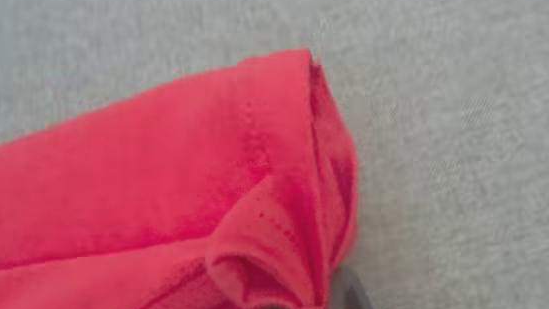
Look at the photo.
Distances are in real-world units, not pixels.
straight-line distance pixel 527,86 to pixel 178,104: 9 centimeters
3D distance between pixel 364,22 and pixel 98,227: 10 centimeters
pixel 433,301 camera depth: 11 centimeters
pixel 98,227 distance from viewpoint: 13 centimeters
